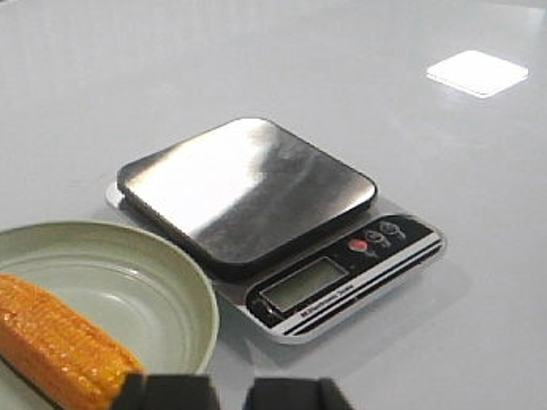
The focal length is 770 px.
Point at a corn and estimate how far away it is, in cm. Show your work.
Pixel: (65, 356)
Edge pixels: (24, 375), (73, 313)
Size in pixels = sqrt((73 - 24)^2 + (375 - 313)^2) = 79 px
True size: about 4.1 cm
Depth = focal length * true size / size in pixels = 770 * 4.1 / 79 = 40.0 cm
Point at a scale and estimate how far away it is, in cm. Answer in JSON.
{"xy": [294, 238], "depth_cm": 47.8}
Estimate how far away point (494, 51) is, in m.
0.775
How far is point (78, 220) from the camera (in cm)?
51.0
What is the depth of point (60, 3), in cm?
92.4
